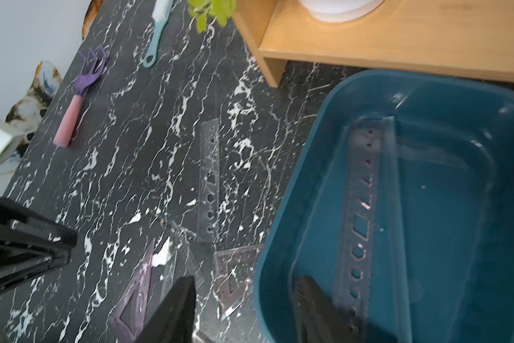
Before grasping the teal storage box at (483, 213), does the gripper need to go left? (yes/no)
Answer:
No
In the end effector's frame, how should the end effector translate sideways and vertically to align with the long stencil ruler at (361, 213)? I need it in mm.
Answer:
It's 117 mm to the right and 88 mm down in the gripper's frame.
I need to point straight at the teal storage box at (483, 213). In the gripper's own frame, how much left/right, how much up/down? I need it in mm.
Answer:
The alignment correction needed for the teal storage box at (483, 213) in the gripper frame is 204 mm to the right and 61 mm down.
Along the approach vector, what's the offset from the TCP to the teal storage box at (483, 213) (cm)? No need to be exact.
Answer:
11 cm.
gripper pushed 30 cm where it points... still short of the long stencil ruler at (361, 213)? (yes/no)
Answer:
No
